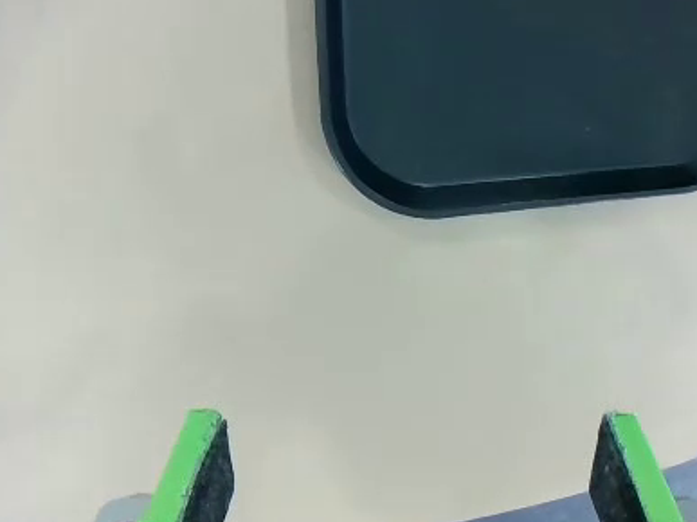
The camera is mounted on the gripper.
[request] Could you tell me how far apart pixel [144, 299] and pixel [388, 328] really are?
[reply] I get 0.135 m.
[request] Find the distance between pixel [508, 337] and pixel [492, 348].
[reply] The distance is about 0.012 m.
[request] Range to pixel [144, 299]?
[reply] Depth: 0.336 m.
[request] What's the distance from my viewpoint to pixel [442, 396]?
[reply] 0.388 m.
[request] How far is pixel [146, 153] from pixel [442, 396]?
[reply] approx 0.221 m
